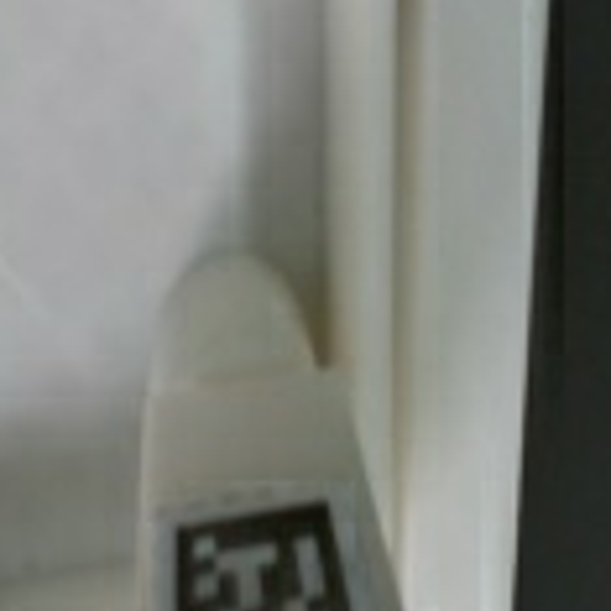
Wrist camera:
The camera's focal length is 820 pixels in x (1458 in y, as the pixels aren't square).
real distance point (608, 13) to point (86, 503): 0.117 meters.
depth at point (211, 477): 0.117 meters.
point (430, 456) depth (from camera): 0.145 meters.
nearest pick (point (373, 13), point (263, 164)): Point (373, 13).
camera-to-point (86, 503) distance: 0.163 meters.
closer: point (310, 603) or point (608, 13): Point (310, 603).
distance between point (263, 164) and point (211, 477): 0.050 meters.
